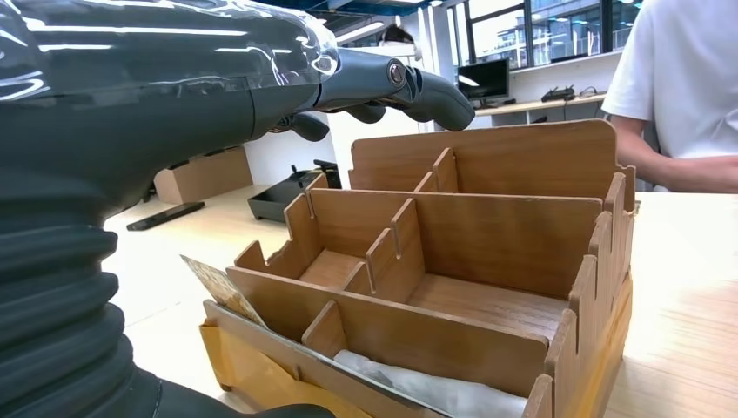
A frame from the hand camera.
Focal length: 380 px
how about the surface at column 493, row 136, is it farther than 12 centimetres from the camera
Yes
